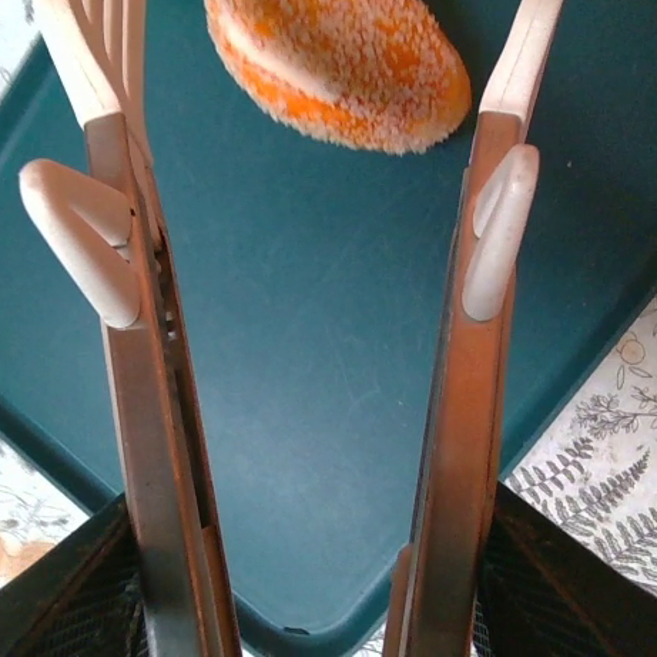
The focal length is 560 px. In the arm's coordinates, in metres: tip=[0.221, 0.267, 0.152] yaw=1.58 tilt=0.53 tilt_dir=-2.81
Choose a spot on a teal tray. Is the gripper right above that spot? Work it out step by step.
Teal tray: pixel (309, 244)
Spot straight below the gripper: (369, 407)
Offset right in the image ≈ -0.023 m
Offset up in the image ≈ 0.067 m
Image right, in the arm's axes = (cos(yaw), sin(yaw)) = (cos(1.58), sin(1.58)) = (-0.009, 1.000)
Image up, in the arm's axes = (-sin(yaw), cos(yaw)) = (-1.000, -0.009)
Move = offset right × image right + offset up × image up = -0.023 × (-0.009, 1.000) + 0.067 × (-1.000, -0.009) = (-0.067, -0.024) m
Target = tip + move = (0.221, 0.267) + (-0.067, -0.024) = (0.154, 0.243) m
Distance to move = √((-0.067)² + (-0.024)²) = 0.071 m
Lined up (within 0.02 m)? 0.071 ≥ 0.02, so no
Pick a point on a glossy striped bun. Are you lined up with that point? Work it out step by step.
Glossy striped bun: pixel (338, 54)
Spot straight below the gripper: (369, 407)
Offset right in the image ≈ -0.005 m
Offset up in the image ≈ 0.121 m
Image right, in the arm's axes = (cos(yaw), sin(yaw)) = (cos(1.58), sin(1.58)) = (-0.009, 1.000)
Image up, in the arm's axes = (-sin(yaw), cos(yaw)) = (-1.000, -0.009)
Move = offset right × image right + offset up × image up = -0.005 × (-0.009, 1.000) + 0.121 × (-1.000, -0.009) = (-0.121, -0.006) m
Target = tip + move = (0.221, 0.267) + (-0.121, -0.006) = (0.100, 0.261) m
Distance to move = √((-0.121)² + (-0.006)²) = 0.121 m
Lined up (within 0.02 m)? 0.121 ≥ 0.02, so no
